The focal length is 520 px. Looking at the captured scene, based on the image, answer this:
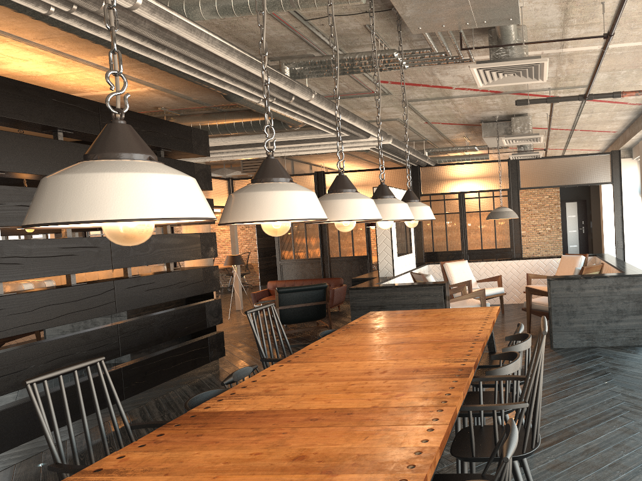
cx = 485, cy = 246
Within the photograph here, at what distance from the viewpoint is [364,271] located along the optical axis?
11.7m

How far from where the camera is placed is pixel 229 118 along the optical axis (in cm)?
612

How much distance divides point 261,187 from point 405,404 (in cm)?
102

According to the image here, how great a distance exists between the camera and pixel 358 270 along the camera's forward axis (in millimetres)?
11691

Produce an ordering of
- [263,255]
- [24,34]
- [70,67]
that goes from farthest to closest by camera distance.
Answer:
[263,255] → [70,67] → [24,34]

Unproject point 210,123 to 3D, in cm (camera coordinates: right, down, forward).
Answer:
(-325, -144, 614)

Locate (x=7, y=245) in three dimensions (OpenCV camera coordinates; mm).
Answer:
(-3359, -4, 3656)

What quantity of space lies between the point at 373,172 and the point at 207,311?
524 centimetres

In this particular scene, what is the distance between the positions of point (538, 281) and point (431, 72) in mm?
5032

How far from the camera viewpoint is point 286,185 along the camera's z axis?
5.79 ft

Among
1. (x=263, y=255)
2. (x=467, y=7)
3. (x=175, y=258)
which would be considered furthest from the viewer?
(x=263, y=255)

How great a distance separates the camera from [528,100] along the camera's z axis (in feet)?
18.1

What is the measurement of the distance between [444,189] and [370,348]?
740 centimetres

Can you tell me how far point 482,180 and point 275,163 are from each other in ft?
28.1

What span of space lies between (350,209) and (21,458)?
3.48 m

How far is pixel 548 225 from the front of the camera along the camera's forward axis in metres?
14.9

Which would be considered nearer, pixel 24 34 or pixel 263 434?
pixel 263 434

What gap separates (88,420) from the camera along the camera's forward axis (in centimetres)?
429

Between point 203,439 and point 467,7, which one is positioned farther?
point 467,7

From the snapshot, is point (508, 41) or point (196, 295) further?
point (196, 295)

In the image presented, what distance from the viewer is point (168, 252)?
17.2 feet

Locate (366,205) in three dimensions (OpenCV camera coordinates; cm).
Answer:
(-56, -19, 241)

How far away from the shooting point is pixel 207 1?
3.05m
